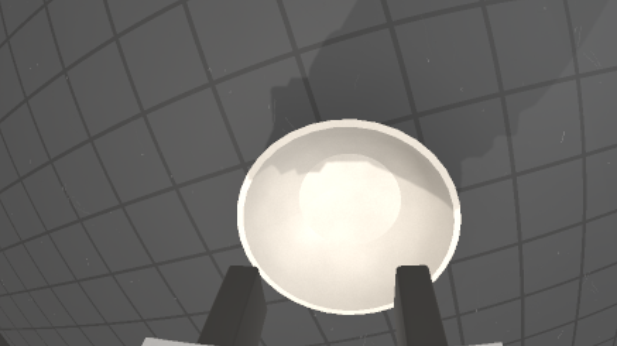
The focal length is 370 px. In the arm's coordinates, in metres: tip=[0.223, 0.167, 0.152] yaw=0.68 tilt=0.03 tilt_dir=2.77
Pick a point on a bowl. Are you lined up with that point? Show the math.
Bowl: pixel (346, 215)
Spot straight below the gripper: (340, 191)
Offset right in the picture ≈ 0.003 m
Offset up in the picture ≈ -0.014 m
Picture right, in the arm's axes = (cos(yaw), sin(yaw)) = (cos(0.68), sin(0.68)) = (0.778, 0.629)
Picture up, in the arm's axes = (-sin(yaw), cos(yaw)) = (-0.629, 0.778)
Move = offset right · picture right + offset up · picture up = 0.003 · (0.778, 0.629) + (-0.014) · (-0.629, 0.778) = (0.011, -0.009) m
Target = tip + move = (0.223, 0.167) + (0.011, -0.009) = (0.234, 0.158) m
Distance to move = √(0.011² + (-0.009)²) = 0.014 m
Lined up (within 0.02 m)? 0.014 < 0.02, so yes
